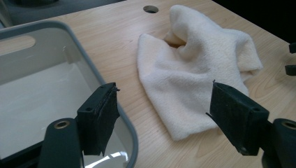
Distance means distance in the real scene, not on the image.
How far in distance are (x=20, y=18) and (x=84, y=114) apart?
5.774 feet

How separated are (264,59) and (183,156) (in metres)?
0.331

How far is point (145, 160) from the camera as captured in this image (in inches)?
8.41

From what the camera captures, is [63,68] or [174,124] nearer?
[174,124]

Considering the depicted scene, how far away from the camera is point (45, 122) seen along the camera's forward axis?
0.760 feet

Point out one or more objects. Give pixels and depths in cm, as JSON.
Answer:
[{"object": "towel", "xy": [195, 73], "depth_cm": 25.9}]

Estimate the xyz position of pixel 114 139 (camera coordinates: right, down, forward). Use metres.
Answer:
(-0.049, 0.083, 0.226)

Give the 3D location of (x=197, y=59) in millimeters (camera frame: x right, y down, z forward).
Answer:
(89, -42, 266)

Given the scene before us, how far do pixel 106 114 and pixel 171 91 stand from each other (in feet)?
0.673

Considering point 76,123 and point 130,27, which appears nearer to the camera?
point 76,123

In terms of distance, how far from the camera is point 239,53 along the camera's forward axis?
0.911 ft

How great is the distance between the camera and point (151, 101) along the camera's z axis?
26.5cm

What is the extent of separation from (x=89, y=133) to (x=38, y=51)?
268mm

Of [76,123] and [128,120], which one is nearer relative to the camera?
[76,123]

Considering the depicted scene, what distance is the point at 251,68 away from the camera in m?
0.274

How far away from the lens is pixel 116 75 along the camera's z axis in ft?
0.990

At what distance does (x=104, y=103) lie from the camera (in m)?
0.079

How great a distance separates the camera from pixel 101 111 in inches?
2.92
